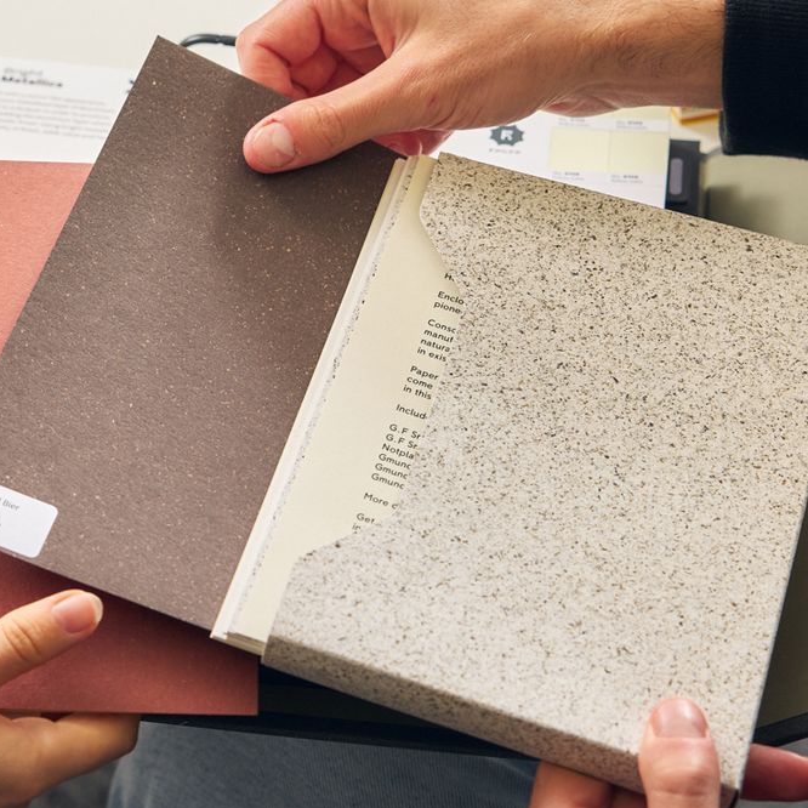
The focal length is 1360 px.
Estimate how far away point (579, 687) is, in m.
0.41
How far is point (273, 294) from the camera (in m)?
0.47
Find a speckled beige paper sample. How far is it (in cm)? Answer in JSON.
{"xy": [589, 478], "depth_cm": 43.4}
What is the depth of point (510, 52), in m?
0.53
